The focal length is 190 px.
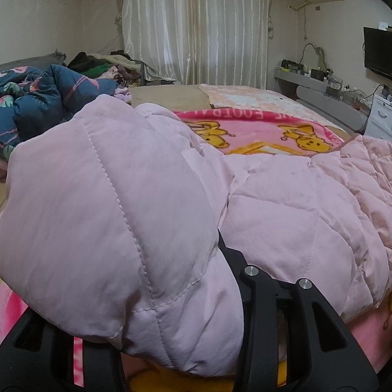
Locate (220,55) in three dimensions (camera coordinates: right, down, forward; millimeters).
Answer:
(402, -1964, 2064)

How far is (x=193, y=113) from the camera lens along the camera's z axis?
0.613m

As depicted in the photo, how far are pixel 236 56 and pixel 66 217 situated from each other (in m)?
2.938

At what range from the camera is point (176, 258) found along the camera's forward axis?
59 millimetres

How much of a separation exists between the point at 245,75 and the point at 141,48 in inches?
61.17

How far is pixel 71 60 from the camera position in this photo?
1310mm

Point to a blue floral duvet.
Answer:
(13, 105)

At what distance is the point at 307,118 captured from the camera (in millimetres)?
785

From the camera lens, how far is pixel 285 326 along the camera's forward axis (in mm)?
61

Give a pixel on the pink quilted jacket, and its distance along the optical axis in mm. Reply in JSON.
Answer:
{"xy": [284, 211], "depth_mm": 141}

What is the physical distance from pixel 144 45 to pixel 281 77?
80.14 inches

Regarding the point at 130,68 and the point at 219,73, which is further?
the point at 219,73

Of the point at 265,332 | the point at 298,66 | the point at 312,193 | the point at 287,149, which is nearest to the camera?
the point at 265,332

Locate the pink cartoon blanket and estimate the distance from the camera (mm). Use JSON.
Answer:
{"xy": [263, 136], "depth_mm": 543}

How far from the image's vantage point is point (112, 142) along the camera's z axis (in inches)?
2.33

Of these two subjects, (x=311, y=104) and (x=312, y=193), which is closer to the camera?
(x=312, y=193)

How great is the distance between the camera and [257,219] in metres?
0.135

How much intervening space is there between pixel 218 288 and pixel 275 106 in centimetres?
111.8

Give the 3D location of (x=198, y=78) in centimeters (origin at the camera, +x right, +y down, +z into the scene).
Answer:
(7.0, -165.4, 224.5)

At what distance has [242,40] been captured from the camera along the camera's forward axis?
6.246ft
